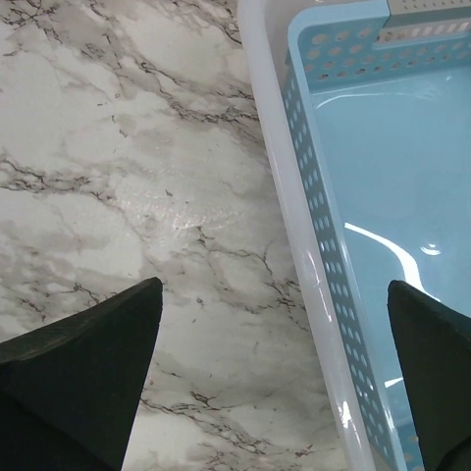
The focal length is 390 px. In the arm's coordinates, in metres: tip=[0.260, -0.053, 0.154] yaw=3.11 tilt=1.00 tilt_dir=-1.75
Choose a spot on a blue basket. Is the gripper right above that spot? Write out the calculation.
Blue basket: pixel (446, 127)
Going straight down, the gripper lands at: (241, 285)
Offset right in the image ≈ 0.169 m
Offset up in the image ≈ 0.131 m
Image right, in the arm's axes = (cos(yaw), sin(yaw)) = (cos(3.11), sin(3.11)) = (-1.000, 0.032)
Image up, in the arm's axes = (-sin(yaw), cos(yaw)) = (-0.032, -1.000)
Move = offset right · image right + offset up · image up = 0.169 · (-1.000, 0.032) + 0.131 · (-0.032, -1.000) = (-0.173, -0.126) m
New position = tip + move = (0.260, -0.053) + (-0.173, -0.126) = (0.087, -0.179) m
Distance to move = √((-0.173)² + (-0.126)²) = 0.214 m
Lined up (within 0.02 m)? 0.214 ≥ 0.02, so no
